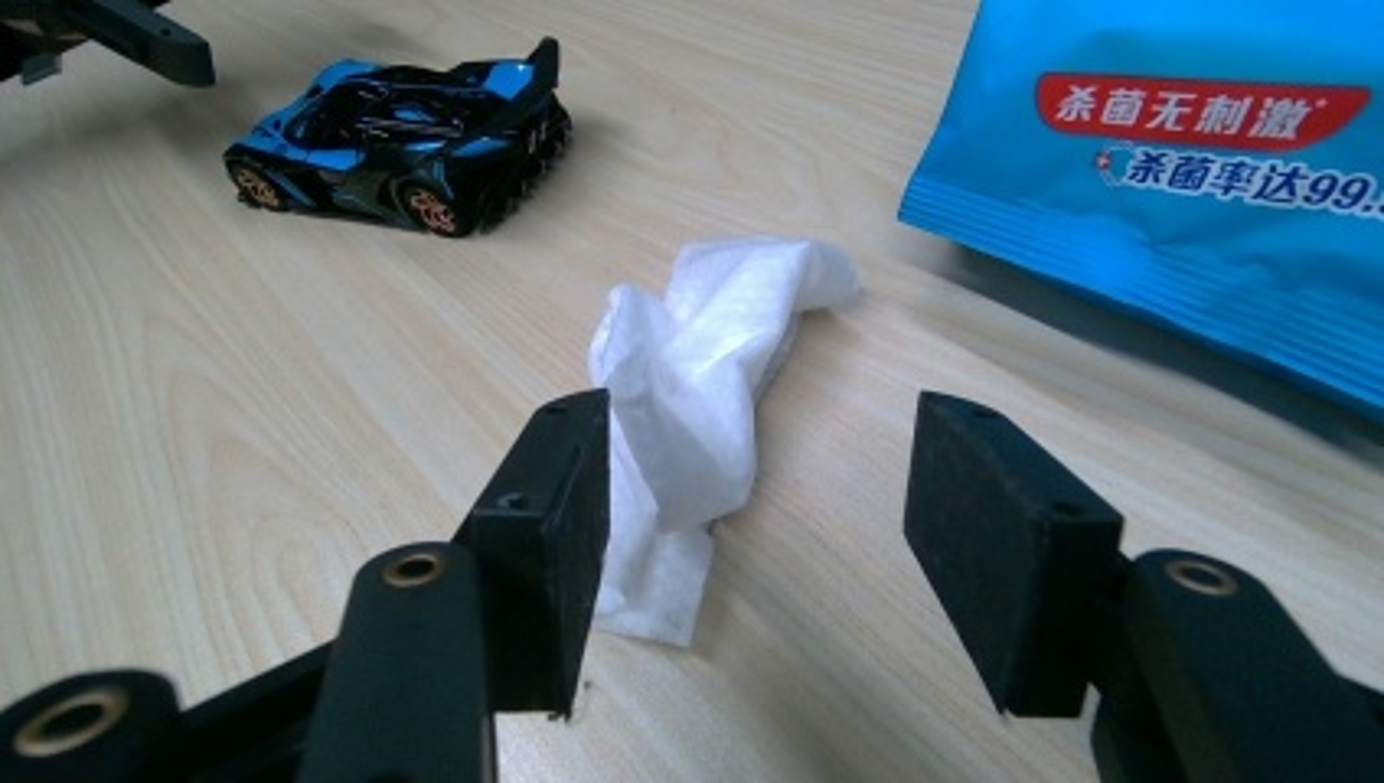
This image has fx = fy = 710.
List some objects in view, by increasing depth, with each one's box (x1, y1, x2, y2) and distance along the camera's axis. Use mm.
- blue wipes package: [901, 0, 1384, 418]; 126 mm
- black blue toy car: [225, 39, 571, 238]; 214 mm

